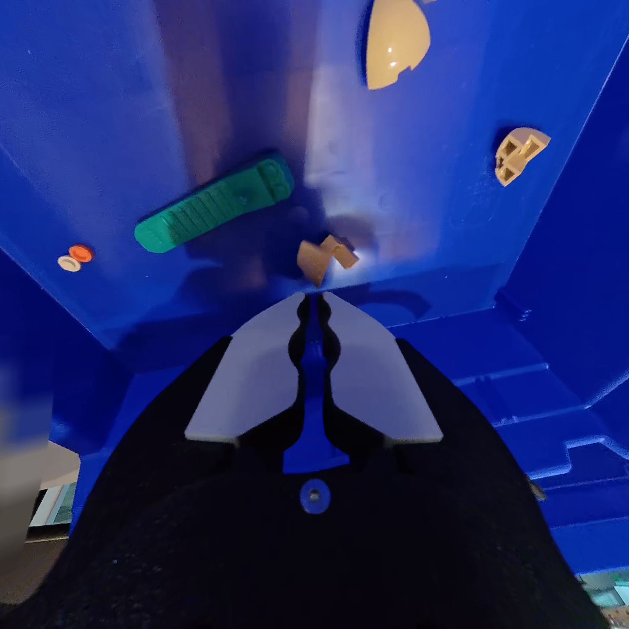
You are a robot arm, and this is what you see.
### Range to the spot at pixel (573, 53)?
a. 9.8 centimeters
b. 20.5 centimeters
a. 9.8 centimeters

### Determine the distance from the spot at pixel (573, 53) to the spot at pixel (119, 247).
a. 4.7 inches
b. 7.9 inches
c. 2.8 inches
b. 7.9 inches

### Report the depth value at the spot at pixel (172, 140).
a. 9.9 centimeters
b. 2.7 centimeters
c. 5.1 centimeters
a. 9.9 centimeters

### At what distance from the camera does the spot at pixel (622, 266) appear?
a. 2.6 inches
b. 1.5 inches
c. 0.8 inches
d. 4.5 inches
d. 4.5 inches

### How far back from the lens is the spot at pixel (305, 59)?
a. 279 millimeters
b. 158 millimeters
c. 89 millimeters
c. 89 millimeters

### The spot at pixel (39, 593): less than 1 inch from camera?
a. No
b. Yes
a. No

